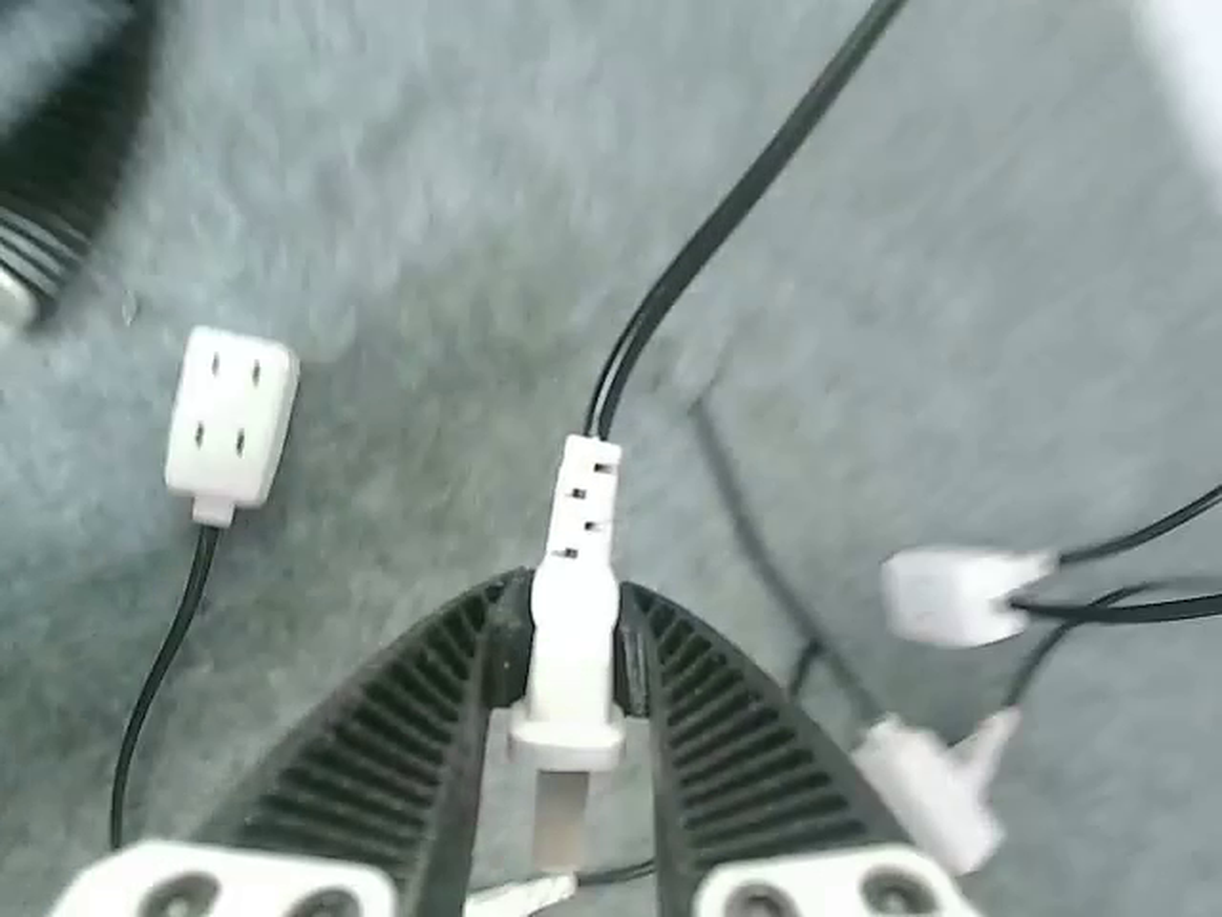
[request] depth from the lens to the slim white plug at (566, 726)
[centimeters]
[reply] 11.2 cm
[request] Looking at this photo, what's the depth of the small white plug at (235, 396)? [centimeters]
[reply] 26.6 cm
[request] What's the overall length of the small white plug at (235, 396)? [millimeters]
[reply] 60 mm
